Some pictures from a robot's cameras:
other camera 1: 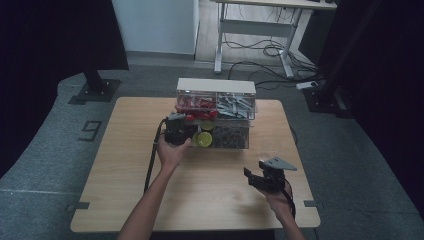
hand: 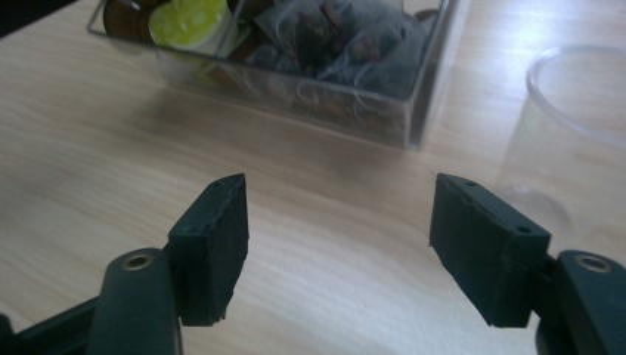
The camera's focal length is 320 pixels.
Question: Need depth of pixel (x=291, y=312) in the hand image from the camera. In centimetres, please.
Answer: 17.5 centimetres.

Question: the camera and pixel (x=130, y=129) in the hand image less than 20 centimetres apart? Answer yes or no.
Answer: No.

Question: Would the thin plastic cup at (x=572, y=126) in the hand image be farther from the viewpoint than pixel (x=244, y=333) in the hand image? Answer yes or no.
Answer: No.

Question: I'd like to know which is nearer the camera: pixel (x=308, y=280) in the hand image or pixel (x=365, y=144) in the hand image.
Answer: Pixel (x=308, y=280) in the hand image.

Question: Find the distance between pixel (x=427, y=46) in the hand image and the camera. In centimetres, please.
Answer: 16.4 centimetres.

